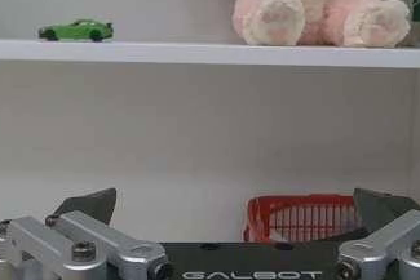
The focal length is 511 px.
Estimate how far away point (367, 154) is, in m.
0.772
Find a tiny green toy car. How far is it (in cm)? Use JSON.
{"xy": [75, 30], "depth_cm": 56.1}
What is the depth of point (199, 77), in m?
0.752
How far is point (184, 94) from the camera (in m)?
0.754
